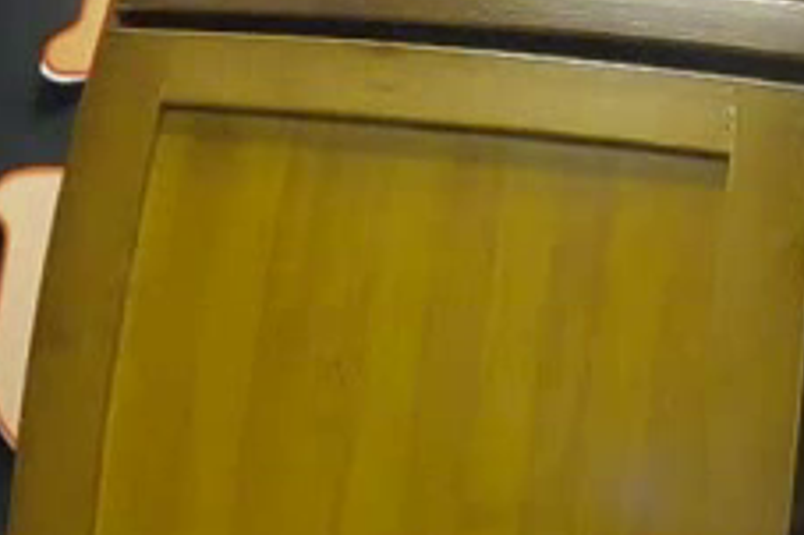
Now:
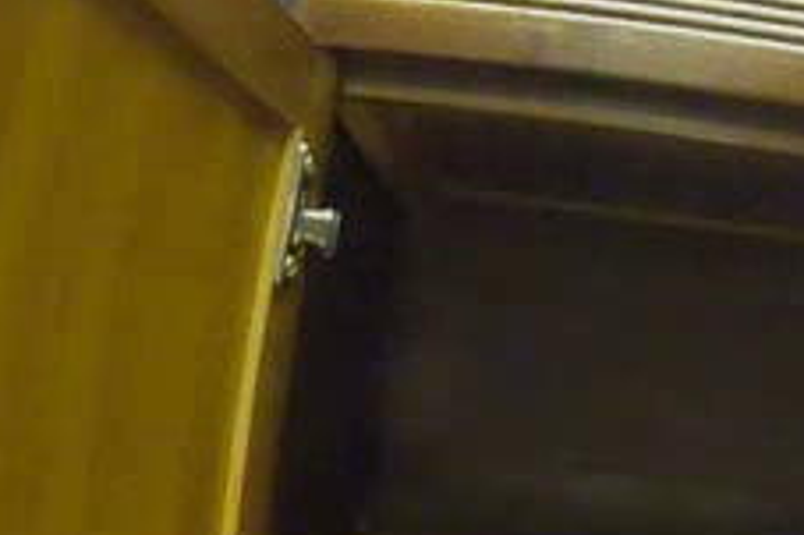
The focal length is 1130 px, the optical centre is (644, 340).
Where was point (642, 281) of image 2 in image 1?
hidden
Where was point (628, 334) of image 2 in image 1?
hidden
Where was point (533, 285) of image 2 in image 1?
hidden
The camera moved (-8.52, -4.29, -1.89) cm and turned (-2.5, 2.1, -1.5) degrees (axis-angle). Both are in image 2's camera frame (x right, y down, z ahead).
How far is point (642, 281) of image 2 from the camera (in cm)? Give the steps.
In image 1: hidden, so can't triangulate
Depth by eye ≈ 76.9 cm
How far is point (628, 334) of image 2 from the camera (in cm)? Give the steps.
In image 1: hidden, so can't triangulate
Depth by eye ≈ 77.0 cm
